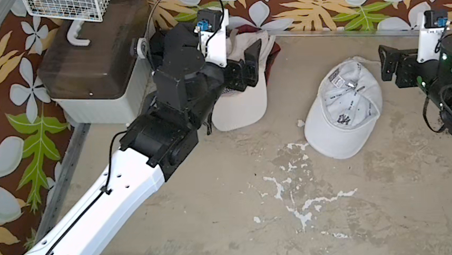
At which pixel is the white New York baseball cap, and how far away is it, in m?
(346, 110), 1.043 m
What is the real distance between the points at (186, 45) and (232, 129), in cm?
40.2
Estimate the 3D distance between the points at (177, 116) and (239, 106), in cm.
48.6
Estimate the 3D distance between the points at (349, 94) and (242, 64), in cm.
51.8
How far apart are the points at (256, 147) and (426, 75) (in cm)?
48.6
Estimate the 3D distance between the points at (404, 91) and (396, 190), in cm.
30.4
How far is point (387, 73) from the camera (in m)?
0.71
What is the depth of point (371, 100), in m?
1.00
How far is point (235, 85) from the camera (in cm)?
64.8
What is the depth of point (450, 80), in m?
0.59
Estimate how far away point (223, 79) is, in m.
0.62
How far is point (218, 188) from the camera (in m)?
0.93
